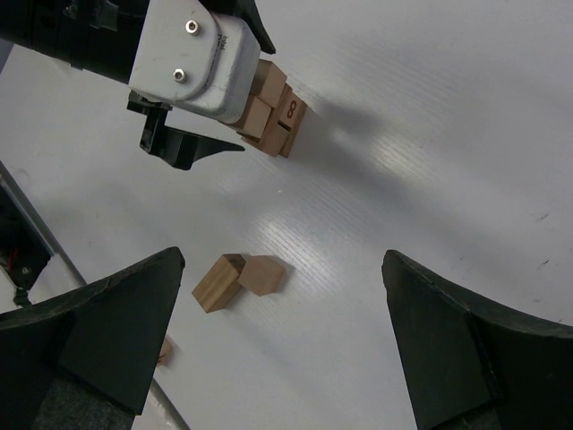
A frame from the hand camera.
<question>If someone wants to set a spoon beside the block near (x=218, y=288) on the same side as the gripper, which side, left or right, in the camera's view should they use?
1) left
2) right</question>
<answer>2</answer>
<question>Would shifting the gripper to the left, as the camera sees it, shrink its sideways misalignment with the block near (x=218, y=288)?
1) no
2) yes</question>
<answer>2</answer>
